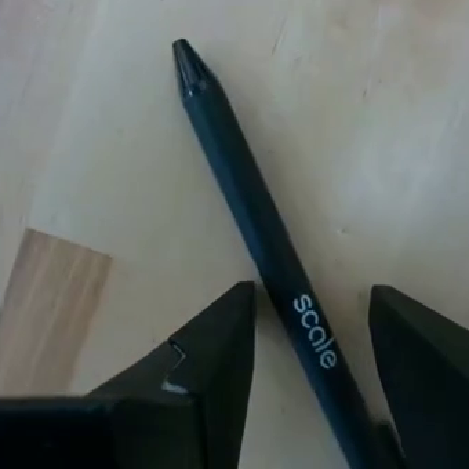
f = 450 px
Which way and how far, horizontally and vertically, to line the fingers up with the black pen in inches? Leave out the unit. Use signs: + is right and down. (-0.5, -0.5)
Give me the range from the camera to the black pen. I need it in inches. Leave out the unit. 4.2
